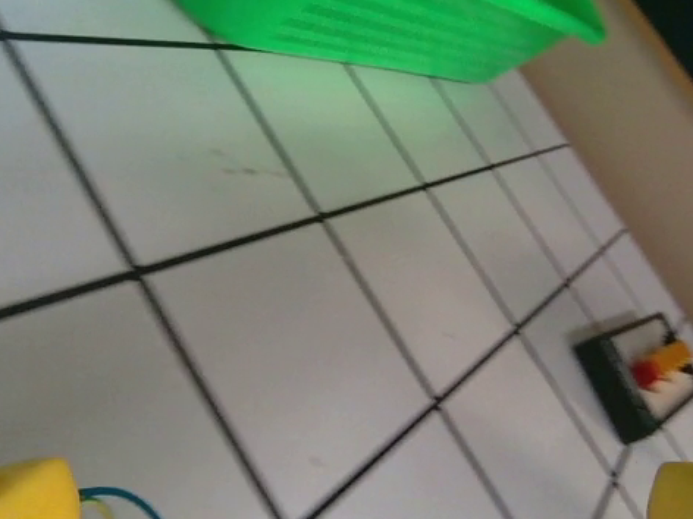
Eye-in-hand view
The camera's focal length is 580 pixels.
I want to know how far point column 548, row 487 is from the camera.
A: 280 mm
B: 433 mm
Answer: A: 280 mm
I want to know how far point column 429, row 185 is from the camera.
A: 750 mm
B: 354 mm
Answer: B: 354 mm
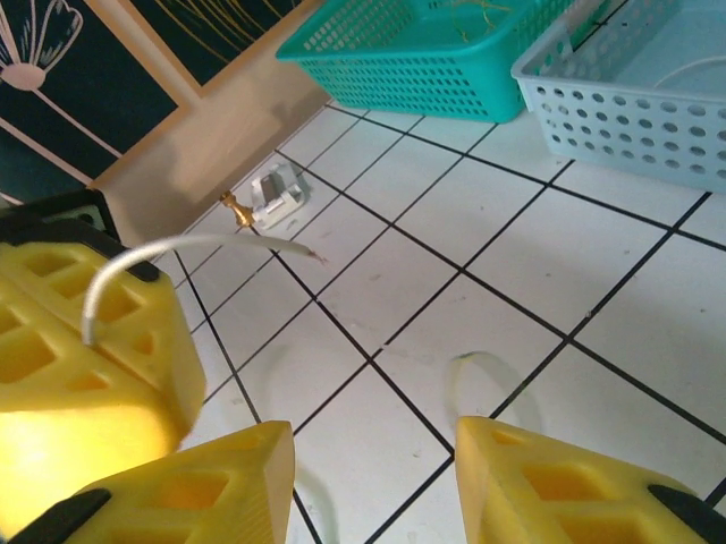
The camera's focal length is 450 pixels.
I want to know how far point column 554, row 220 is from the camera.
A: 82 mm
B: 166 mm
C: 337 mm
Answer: C: 337 mm
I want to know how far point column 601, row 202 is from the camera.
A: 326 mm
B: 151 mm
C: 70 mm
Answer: A: 326 mm
